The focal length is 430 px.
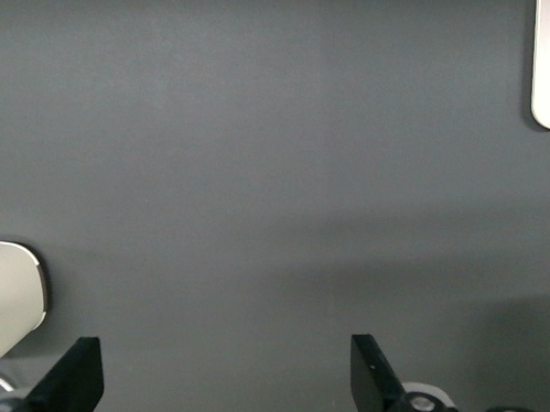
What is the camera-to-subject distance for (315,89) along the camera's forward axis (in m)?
0.548

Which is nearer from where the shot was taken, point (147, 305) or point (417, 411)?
point (417, 411)

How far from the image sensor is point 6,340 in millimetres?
490

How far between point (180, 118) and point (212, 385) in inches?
15.17

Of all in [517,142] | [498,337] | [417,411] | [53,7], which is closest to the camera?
[417,411]

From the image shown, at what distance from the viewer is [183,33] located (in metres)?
0.529

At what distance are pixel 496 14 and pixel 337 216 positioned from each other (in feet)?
1.046

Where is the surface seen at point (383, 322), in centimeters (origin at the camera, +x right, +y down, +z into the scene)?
(15.2, 16.4, 61.2)

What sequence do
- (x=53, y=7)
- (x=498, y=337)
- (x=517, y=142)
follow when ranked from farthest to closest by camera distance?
(x=498, y=337) > (x=517, y=142) > (x=53, y=7)

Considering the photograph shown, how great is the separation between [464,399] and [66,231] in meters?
0.620

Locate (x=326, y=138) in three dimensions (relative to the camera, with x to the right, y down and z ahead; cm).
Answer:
(6.7, -8.8, 56.0)

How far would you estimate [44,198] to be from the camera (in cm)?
56.3

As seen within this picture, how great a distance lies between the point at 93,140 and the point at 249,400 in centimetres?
43.2

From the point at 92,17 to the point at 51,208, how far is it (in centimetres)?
25.7

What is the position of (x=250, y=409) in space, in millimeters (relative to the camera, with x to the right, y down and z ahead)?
(-36, 302, 633)

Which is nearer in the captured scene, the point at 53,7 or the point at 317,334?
the point at 53,7

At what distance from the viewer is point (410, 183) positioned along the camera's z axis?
0.575 metres

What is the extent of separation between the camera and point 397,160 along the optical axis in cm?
56.8

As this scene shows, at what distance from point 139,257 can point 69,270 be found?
3.98 inches

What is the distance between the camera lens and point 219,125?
552 millimetres

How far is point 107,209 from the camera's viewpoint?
0.569 metres

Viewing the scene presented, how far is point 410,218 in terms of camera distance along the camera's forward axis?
23.00 inches
